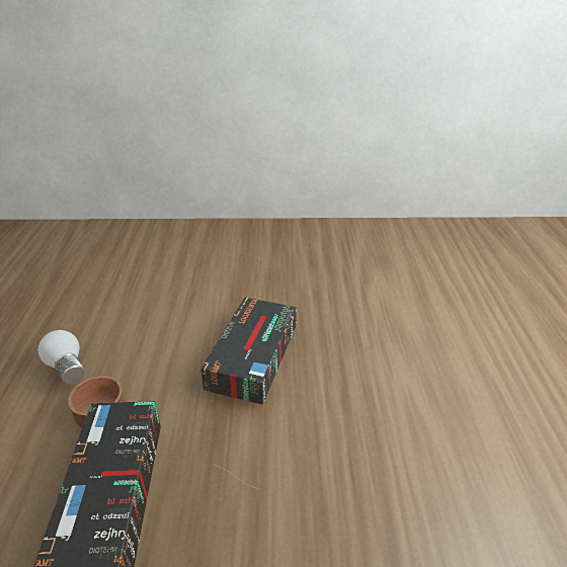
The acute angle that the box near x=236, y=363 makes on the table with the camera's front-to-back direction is 17°.
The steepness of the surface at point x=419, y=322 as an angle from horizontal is 0°.
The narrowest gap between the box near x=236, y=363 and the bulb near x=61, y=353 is 88 millimetres.
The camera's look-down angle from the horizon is 35°.
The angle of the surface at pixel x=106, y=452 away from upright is 90°.
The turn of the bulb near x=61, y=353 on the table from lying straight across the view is 53°.
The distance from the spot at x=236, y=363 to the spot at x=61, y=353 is 132 millimetres.
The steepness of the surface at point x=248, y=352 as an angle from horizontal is 0°.
